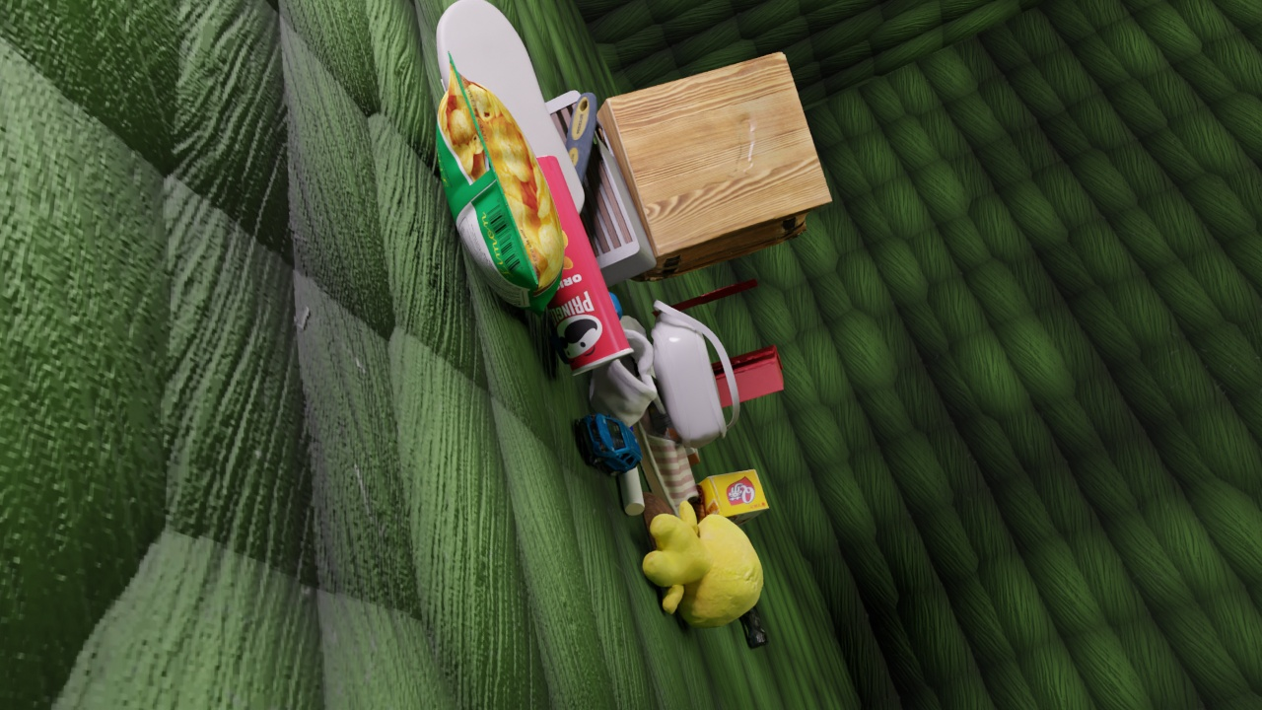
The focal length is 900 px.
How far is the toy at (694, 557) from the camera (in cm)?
105.1
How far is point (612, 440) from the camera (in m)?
0.964
